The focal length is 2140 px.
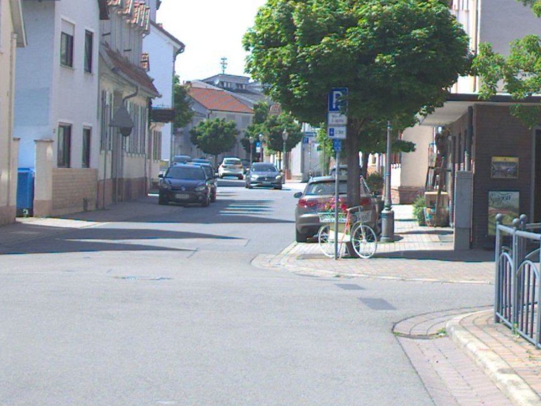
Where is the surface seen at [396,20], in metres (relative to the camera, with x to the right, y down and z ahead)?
(2.18, -3.14, 36.99)

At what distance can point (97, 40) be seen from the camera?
2431 inches

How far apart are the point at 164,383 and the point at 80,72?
145 feet

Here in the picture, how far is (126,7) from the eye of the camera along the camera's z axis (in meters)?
66.1

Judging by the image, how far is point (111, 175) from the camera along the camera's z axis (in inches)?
2538

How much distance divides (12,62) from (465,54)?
577 inches

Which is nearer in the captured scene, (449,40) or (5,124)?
(449,40)

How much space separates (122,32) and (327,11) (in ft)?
108

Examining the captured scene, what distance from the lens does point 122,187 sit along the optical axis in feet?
225

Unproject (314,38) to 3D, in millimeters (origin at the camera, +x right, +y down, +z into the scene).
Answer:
(765, -2882, 37739)

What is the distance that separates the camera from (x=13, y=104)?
49579mm

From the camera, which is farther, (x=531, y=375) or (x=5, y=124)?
(x=5, y=124)

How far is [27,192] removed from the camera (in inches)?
2005

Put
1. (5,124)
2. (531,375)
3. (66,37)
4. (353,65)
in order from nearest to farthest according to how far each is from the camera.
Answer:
(531,375)
(353,65)
(5,124)
(66,37)

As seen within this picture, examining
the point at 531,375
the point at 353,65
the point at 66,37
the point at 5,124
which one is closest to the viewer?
the point at 531,375

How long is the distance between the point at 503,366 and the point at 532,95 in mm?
20877

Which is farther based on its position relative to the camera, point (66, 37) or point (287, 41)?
point (66, 37)

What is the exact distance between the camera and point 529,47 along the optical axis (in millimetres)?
40181

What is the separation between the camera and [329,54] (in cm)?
3721

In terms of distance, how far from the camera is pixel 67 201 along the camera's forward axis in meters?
56.9

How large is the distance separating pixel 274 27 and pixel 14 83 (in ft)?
38.2

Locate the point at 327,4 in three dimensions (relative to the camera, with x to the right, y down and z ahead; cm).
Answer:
(100, -348, 3775)

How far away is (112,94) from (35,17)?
14099 millimetres
